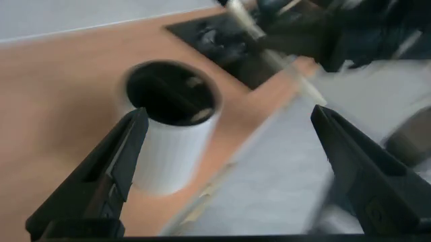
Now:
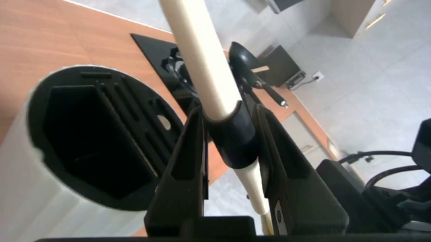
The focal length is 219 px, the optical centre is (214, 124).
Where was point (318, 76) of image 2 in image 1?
out of view
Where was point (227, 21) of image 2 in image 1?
out of view
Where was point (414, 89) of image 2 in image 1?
out of view
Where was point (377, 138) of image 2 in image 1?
out of view
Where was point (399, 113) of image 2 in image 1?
out of view
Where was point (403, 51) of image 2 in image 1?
out of view
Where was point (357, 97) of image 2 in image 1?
out of view
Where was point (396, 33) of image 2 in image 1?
out of view
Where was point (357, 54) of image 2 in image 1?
out of view
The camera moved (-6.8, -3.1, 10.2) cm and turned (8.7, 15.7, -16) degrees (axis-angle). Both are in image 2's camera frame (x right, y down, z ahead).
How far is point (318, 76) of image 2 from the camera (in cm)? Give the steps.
Match in image 1: out of view, so can't triangulate
Estimated depth ≈ 192.0 cm
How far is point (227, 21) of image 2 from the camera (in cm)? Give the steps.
Match in image 1: out of view, so can't triangulate
Estimated depth ≈ 103.9 cm
